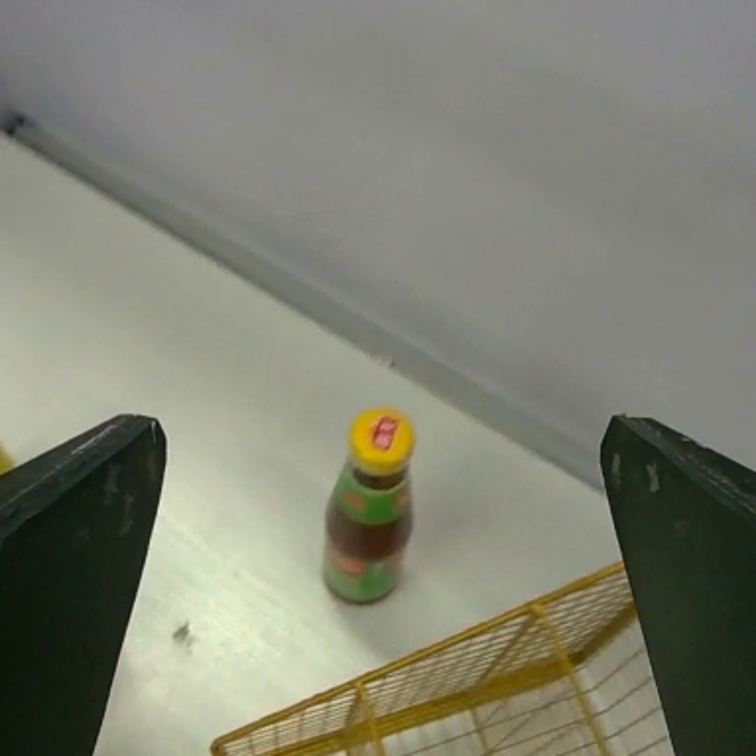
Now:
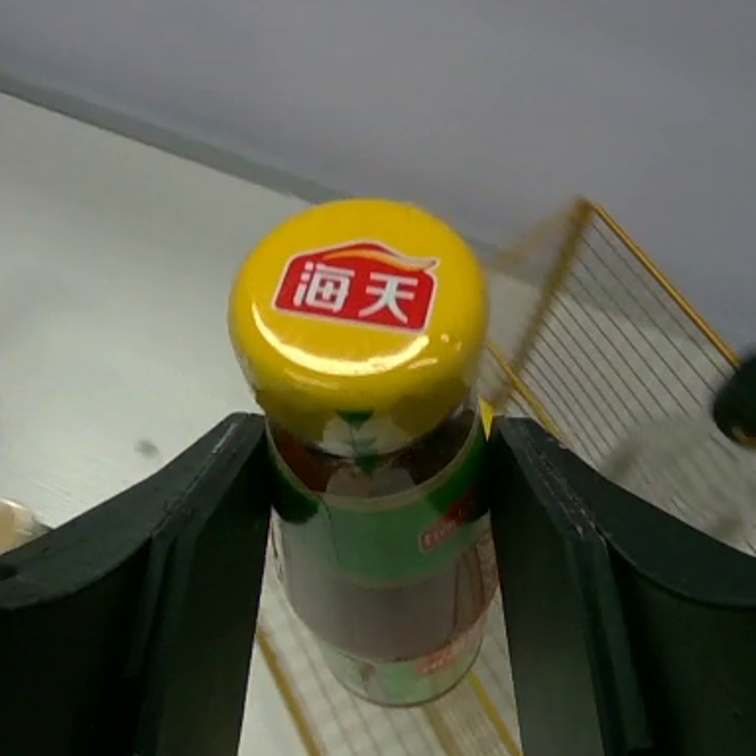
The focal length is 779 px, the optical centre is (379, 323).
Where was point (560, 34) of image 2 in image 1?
[705, 273]
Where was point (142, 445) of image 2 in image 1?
[180, 631]
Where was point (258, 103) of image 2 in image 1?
[368, 263]
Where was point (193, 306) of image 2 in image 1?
[262, 474]
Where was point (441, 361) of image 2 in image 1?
moved
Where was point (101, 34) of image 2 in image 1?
[223, 168]
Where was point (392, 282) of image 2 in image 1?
moved
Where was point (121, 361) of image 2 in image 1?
[176, 525]
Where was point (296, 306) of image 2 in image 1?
moved
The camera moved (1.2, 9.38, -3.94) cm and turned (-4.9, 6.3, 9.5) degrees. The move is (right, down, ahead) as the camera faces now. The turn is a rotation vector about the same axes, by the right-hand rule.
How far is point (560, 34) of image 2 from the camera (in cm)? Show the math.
Match in image 1: (705, 273)
Lens distortion: small
Without the rotation = (705, 273) rotated by (4.9, -6.3, -9.5) degrees = (594, 164)
Disparity in y = 164 − 34 = 130 px
Pixels from centre = 164 − 323 = -159 px
Depth = (focal length × move down − pixels from centre × move ahead) ÷ disparity = (779 × 9.38 − (-159) × (-3.94)) ÷ 130 = (7307.02 − 626.46) ÷ 130 = 6680.56 ÷ 130 = 51.4 cm
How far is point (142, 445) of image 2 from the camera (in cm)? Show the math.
Match in image 1: (180, 631)
Lens distortion: small
Without the rotation = (180, 631) rotated by (4.9, -6.3, -9.5) degrees = (143, 600)
Disparity in y = 600 − 445 = 155 px
Pixels from centre = 600 − 323 = 277 px
Depth = (focal length × move down − pixels from centre × move ahead) ÷ disparity = (779 × 9.38 − 277 × (-3.94)) ÷ 155 = (7307.02 − (-1091.38)) ÷ 155 = 8398.4 ÷ 155 = 54.2 cm
